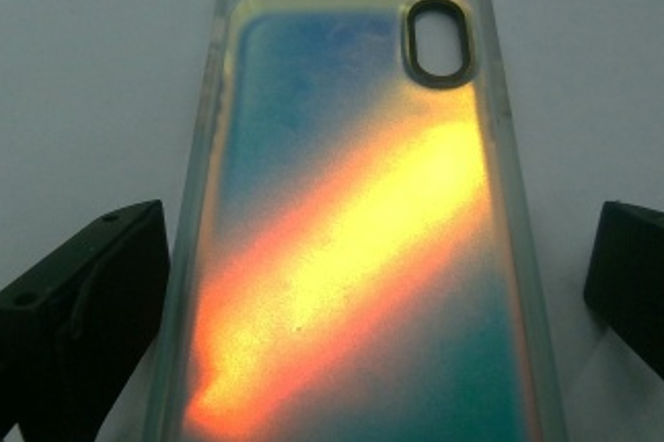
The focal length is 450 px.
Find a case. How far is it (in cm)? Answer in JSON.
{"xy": [348, 223], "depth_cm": 10.4}
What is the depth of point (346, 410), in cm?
8.7
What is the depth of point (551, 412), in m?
0.086
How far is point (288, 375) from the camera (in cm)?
9.0
